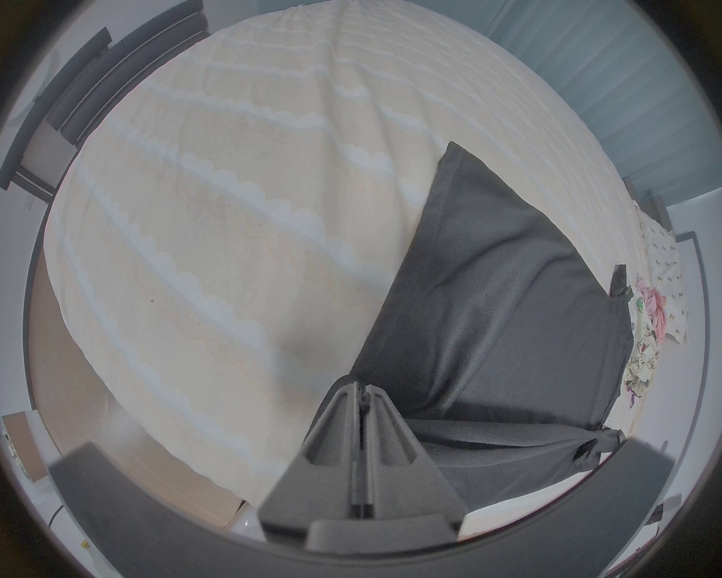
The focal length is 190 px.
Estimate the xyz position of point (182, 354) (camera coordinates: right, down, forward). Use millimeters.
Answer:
(-120, 44, 101)

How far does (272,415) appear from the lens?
107 millimetres

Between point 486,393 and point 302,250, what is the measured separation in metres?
0.174

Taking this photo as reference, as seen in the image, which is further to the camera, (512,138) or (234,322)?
(512,138)

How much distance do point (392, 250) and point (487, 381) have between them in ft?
0.416

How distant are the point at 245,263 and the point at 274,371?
2.78 inches

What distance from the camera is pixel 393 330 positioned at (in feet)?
0.399

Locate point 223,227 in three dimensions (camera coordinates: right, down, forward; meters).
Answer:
(-0.094, -0.043, 0.114)

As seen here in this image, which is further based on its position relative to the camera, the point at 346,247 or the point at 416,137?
the point at 416,137

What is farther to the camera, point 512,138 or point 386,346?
point 512,138

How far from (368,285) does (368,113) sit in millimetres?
156

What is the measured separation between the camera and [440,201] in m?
0.131

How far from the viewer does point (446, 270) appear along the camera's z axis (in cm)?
12.7

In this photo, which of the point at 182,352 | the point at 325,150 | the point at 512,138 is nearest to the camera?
the point at 182,352

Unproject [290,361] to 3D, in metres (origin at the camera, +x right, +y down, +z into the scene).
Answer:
(-0.043, 0.044, 0.113)

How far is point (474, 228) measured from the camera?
134 mm

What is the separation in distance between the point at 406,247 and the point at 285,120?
0.150 meters

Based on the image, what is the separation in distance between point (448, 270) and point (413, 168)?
0.089 meters

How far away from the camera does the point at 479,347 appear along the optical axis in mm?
127

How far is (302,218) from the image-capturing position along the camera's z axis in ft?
0.393

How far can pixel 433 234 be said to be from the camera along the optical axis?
0.418 ft

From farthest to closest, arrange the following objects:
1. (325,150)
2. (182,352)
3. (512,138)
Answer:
1. (512,138)
2. (325,150)
3. (182,352)

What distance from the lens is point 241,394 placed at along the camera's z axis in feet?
0.348
